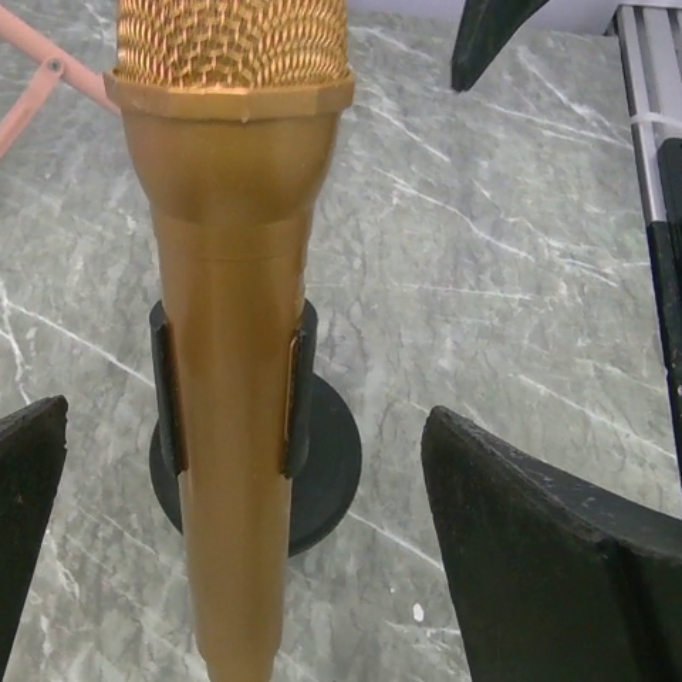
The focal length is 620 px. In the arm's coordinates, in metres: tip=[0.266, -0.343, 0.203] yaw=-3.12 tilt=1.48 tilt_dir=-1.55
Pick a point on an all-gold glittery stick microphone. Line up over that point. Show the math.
All-gold glittery stick microphone: at (229, 81)
Going straight down, the gripper lands at: (241, 416)
Error right in the picture ≈ 0.003 m
Error up in the picture ≈ 0.025 m
Picture right, in the arm's axes = (cos(yaw), sin(yaw)) = (cos(-3.12), sin(-3.12)) = (-1.000, -0.022)
Picture up, in the arm's axes = (-sin(yaw), cos(yaw)) = (0.022, -1.000)
Move = error right × picture right + error up × picture up = 0.003 × (-1.000, -0.022) + 0.025 × (0.022, -1.000) = (-0.002, -0.025) m
New position = tip + move = (0.266, -0.343) + (-0.002, -0.025) = (0.264, -0.368) m
Length of the move = √((-0.002)² + (-0.025)²) = 0.025 m
Already lined up (within 0.02 m)? 0.025 ≥ 0.02, so no
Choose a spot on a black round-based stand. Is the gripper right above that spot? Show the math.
Black round-based stand: at (324, 483)
Going straight down, the gripper lands at: (241, 416)
Error right in the picture ≈ 0.029 m
Error up in the picture ≈ 0.050 m, after correcting for the viewing angle (in raw pixels, the point is below the landing spot)
Picture right, in the arm's axes = (cos(yaw), sin(yaw)) = (cos(-3.12), sin(-3.12)) = (-1.000, -0.022)
Picture up, in the arm's axes = (-sin(yaw), cos(yaw)) = (0.022, -1.000)
Move = error right × picture right + error up × picture up = 0.029 × (-1.000, -0.022) + 0.050 × (0.022, -1.000) = (-0.028, -0.051) m
New position = tip + move = (0.266, -0.343) + (-0.028, -0.051) = (0.238, -0.394) m
Length of the move = √((-0.028)² + (-0.051)²) = 0.058 m
Lined up (within 0.02 m)? 0.058 ≥ 0.02, so no
